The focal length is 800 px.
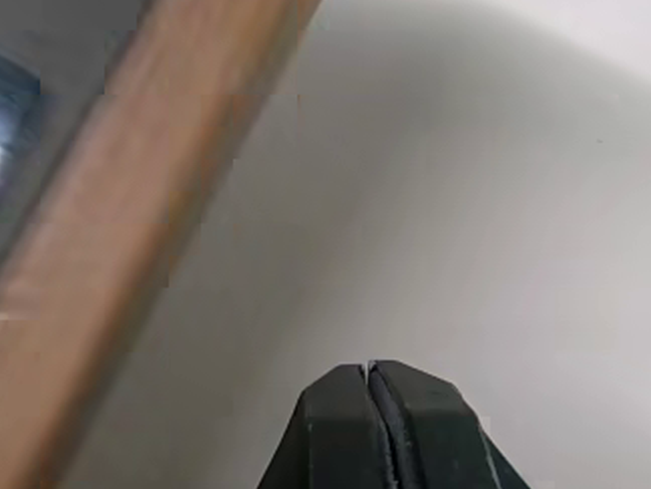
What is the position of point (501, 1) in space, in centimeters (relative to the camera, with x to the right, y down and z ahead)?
(3.5, -4.8, 16.6)

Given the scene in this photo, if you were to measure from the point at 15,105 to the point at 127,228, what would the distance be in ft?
0.09

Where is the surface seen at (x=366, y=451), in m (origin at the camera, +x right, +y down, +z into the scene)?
(0.004, 0.019, 0.071)

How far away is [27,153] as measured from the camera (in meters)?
0.08

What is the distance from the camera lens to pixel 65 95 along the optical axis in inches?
3.23

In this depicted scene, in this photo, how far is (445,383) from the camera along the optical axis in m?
0.08

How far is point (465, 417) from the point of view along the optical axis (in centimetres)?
7.6

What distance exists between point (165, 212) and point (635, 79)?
0.397ft

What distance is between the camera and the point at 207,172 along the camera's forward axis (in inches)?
2.67

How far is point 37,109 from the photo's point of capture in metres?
0.08

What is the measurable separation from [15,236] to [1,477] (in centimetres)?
2.6

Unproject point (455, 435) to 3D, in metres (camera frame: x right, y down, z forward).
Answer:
(0.012, 0.018, 0.073)

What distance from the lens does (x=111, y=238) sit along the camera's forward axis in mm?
64

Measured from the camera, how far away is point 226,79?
0.222 feet

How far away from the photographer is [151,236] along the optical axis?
2.54 inches
